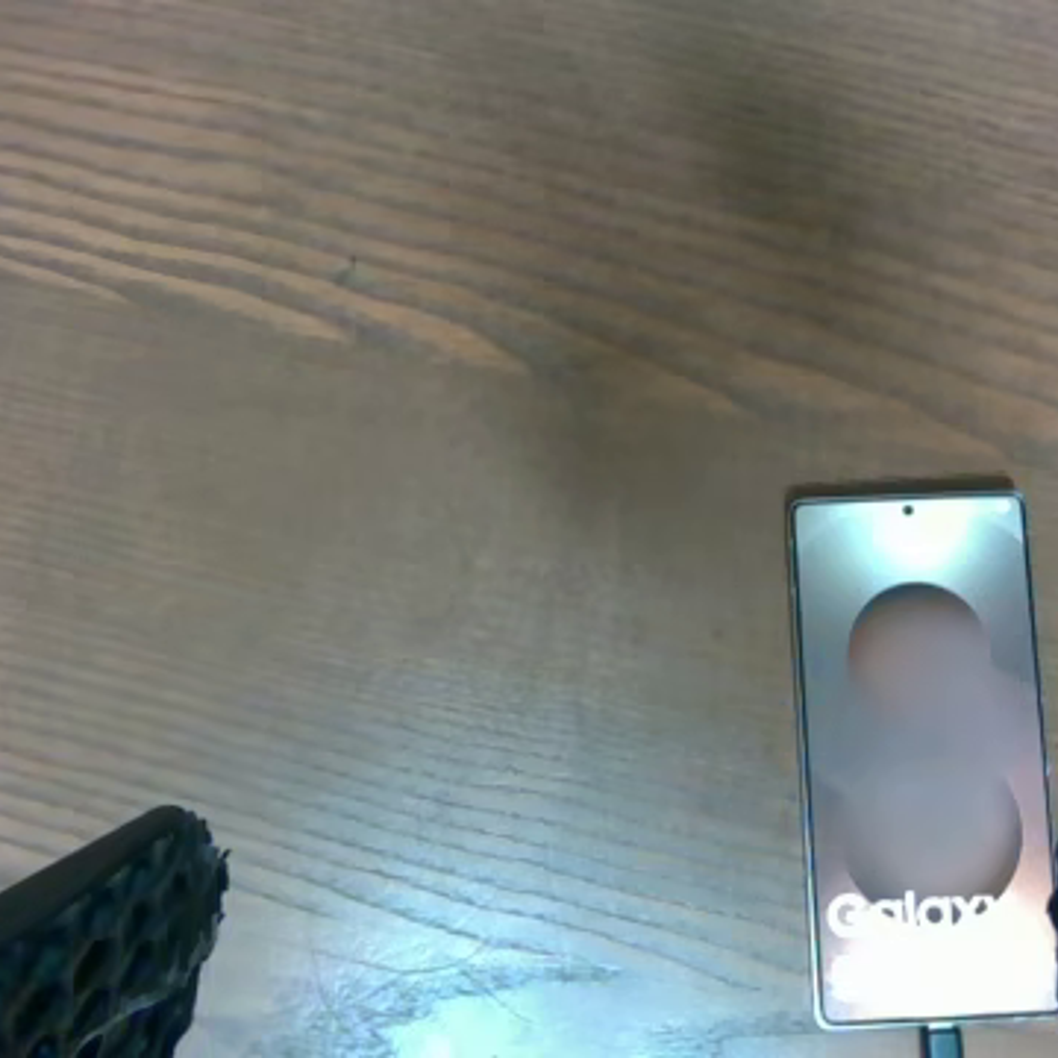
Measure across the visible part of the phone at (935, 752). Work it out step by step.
Real span ≈ 7.7 cm
Opposite edges: (800, 760), (1043, 746)
Apparent span = √((1043 - 800)² + (760 - 746)²) = 243 px
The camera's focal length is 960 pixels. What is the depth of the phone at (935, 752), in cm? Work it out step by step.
Depth = focal length · real span / apparent span = 960 · 7.7 / 243 = 30.4 cm
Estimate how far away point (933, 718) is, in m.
0.298
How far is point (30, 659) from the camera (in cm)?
30.0
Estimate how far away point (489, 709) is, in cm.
30.3
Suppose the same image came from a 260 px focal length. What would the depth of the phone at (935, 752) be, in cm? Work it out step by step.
Depth = focal length · real span / apparent span = 260 · 7.7 / 243 = 8.2 cm
